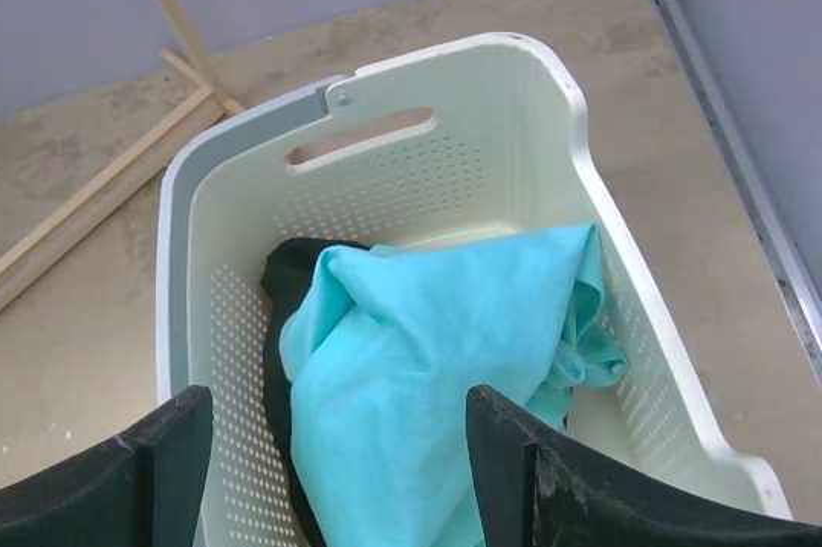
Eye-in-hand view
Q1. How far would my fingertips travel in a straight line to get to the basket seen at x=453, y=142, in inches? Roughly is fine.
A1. Looks like 13 inches.

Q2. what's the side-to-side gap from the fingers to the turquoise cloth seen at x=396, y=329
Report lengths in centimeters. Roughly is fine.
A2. Estimate: 3 centimeters to the right.

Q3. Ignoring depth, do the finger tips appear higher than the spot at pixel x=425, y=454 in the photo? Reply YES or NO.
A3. YES.

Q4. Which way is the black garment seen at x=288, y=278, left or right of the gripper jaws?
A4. That's left.

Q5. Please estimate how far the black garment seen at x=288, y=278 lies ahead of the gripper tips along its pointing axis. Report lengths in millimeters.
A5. Roughly 250 millimeters.

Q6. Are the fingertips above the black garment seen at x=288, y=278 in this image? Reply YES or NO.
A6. NO.

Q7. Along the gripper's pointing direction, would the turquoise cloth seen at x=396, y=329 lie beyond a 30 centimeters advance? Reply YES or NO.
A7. NO.

